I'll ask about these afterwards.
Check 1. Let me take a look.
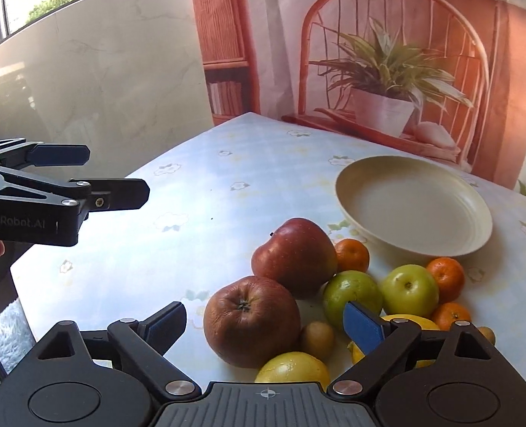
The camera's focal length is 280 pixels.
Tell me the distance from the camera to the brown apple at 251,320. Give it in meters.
About 0.159 metres
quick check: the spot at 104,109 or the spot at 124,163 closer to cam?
The spot at 104,109
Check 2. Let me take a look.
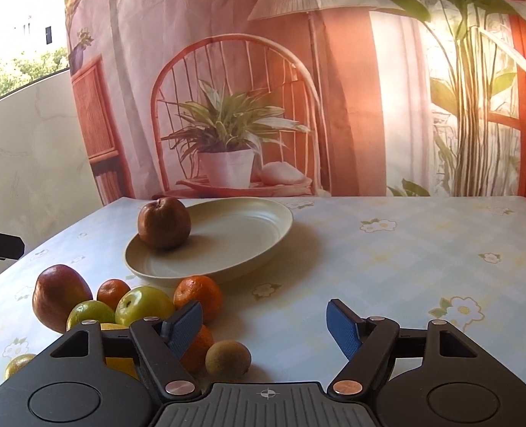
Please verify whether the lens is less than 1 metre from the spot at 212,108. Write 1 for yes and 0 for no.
1
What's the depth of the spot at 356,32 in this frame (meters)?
About 0.403 metres
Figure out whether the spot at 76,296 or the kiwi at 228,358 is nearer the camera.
The kiwi at 228,358
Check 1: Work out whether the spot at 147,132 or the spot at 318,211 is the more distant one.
The spot at 147,132
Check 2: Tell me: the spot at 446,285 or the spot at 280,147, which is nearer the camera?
The spot at 446,285
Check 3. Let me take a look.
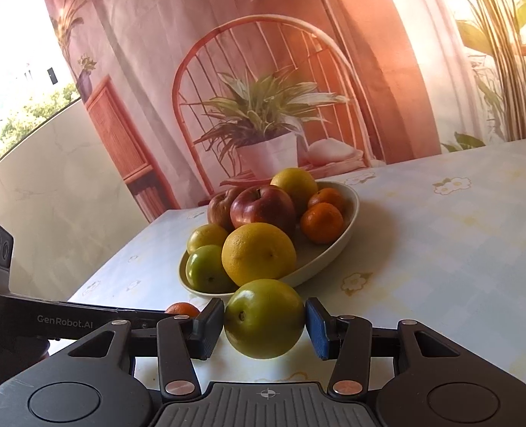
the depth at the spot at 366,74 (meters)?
About 0.411 metres
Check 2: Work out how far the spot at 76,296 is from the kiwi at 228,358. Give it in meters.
About 0.144 metres
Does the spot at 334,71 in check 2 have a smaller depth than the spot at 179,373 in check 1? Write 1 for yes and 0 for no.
0
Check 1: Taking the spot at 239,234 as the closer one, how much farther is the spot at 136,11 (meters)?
About 0.408 metres
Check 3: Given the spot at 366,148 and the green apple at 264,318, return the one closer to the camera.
The green apple at 264,318
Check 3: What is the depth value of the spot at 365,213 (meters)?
About 0.279 metres
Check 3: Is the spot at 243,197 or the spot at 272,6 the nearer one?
The spot at 243,197
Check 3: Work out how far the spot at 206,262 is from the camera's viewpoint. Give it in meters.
About 0.232 metres
